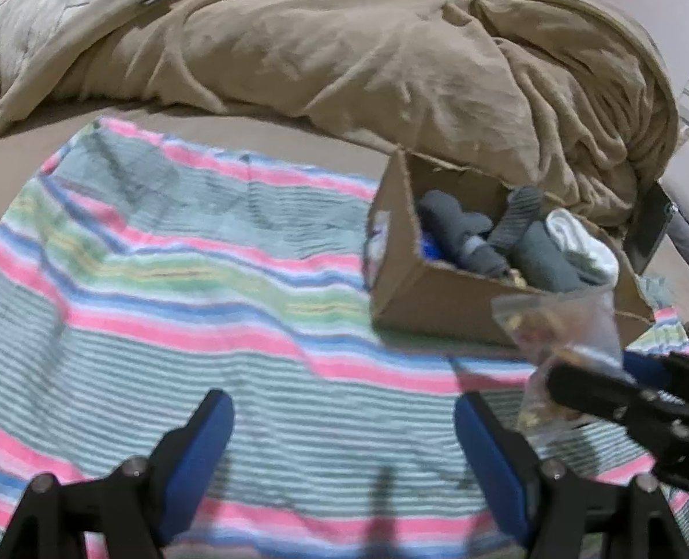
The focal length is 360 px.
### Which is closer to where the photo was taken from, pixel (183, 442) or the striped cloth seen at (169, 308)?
Pixel (183, 442).

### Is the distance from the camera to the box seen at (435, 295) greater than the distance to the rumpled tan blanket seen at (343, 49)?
No.

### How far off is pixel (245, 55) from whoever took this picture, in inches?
13.7 in.

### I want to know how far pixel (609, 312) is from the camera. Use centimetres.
13.2 cm.

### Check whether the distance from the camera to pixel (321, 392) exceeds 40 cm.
No.

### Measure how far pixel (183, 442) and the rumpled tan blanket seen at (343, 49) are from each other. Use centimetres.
42.7 cm.

